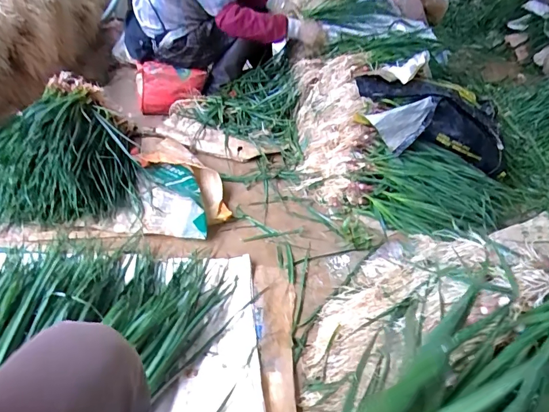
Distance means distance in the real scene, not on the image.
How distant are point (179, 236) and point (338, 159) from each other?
1.715ft

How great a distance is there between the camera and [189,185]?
125.0cm

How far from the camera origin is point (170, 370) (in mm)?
800

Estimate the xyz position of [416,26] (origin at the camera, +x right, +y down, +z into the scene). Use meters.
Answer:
(0.504, -0.638, 1.487)

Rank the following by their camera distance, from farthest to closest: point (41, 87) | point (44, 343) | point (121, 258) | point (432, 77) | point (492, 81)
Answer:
1. point (492, 81)
2. point (41, 87)
3. point (432, 77)
4. point (121, 258)
5. point (44, 343)

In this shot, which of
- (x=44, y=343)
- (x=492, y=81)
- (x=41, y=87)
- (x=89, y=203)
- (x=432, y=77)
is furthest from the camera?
(x=492, y=81)

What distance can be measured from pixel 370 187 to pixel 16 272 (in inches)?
36.47

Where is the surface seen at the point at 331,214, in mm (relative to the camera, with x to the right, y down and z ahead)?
(173, 27, 1262)

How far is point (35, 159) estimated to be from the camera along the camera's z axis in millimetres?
1245

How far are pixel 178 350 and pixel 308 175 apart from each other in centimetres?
71.2

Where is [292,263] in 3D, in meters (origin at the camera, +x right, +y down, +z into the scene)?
(0.047, 0.154, 1.128)

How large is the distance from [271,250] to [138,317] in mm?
416

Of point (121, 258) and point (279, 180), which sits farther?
point (279, 180)

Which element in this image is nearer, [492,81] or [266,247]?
[266,247]

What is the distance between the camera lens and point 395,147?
1251 mm

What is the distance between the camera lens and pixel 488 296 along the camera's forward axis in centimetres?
46.4

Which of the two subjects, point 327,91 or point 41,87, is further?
point 41,87

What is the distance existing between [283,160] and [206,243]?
1.728 feet

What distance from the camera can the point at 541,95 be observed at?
5.737ft

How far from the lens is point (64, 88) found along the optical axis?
1399 mm

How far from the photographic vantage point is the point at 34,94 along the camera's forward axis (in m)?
1.501

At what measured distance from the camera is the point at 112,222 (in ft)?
3.731

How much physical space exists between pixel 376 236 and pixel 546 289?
0.722m
